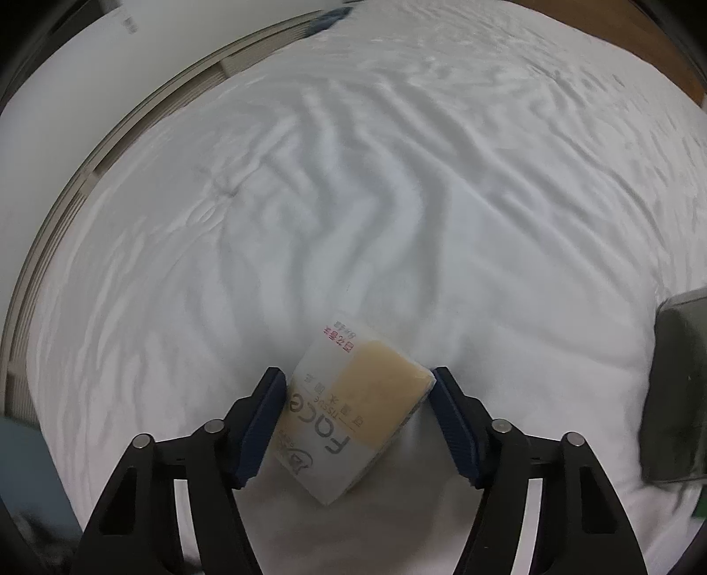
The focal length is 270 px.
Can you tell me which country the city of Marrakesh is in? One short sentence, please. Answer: Marrakesh is in Morocco.
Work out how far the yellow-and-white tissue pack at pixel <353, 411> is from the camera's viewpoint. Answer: ~8.5 centimetres
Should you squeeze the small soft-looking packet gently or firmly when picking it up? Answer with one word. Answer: Gently
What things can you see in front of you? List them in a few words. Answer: Printed packet, white sheet, grey object, gripper fingers
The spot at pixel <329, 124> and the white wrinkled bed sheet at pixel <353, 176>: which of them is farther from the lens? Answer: The spot at pixel <329, 124>
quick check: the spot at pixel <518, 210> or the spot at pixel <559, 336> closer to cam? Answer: The spot at pixel <559, 336>
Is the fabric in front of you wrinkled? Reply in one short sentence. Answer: Yes, the fabric has many wrinkles across it.
